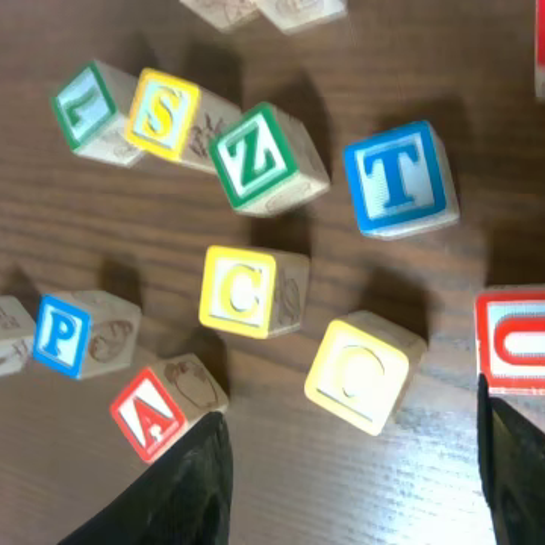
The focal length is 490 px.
Question: If a laser pointer held at the blue block at pixel (x=64, y=326) put its dot on the yellow block at pixel (x=238, y=270), in which direction across the image was it shining, right or left? Return JSON.
Answer: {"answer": "right"}

Question: If air were blown at the blue block at pixel (x=64, y=326) from the outside inward toward the photo's middle, which way would the blue block at pixel (x=64, y=326) be pushed, left or right? Return JSON.
Answer: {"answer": "right"}

